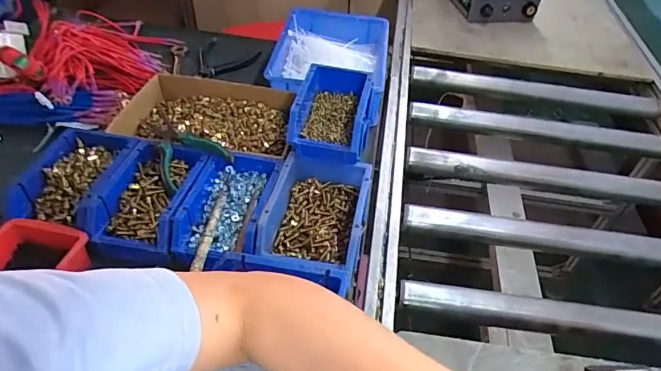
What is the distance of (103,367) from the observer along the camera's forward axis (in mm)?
252

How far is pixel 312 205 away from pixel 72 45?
52.8 centimetres

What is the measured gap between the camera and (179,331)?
0.292 metres

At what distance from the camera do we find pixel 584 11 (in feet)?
3.955

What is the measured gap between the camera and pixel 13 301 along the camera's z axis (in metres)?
0.239

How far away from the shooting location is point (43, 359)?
9.21 inches

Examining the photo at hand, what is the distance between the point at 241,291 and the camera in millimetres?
341

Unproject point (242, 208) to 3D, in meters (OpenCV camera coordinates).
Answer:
(-0.118, 0.032, 0.617)

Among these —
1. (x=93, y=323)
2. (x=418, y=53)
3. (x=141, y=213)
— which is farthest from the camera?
(x=418, y=53)

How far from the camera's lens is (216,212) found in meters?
0.588

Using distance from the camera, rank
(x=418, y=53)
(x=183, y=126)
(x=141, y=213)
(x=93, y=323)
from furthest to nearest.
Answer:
(x=418, y=53)
(x=183, y=126)
(x=141, y=213)
(x=93, y=323)

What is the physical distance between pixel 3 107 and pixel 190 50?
0.352m

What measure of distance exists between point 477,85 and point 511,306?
60.3cm

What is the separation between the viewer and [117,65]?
842 mm

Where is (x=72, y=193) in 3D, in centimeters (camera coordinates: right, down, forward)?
(-33.3, 1.1, 60.8)

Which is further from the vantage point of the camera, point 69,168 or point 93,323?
point 69,168

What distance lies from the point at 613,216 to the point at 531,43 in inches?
20.48

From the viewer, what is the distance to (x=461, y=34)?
3.852ft

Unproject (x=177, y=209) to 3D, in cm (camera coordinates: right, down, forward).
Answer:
(-18.5, 3.0, 55.8)

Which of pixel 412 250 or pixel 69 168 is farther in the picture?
pixel 412 250

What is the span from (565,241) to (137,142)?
0.673 meters

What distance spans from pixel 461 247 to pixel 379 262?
0.837 meters
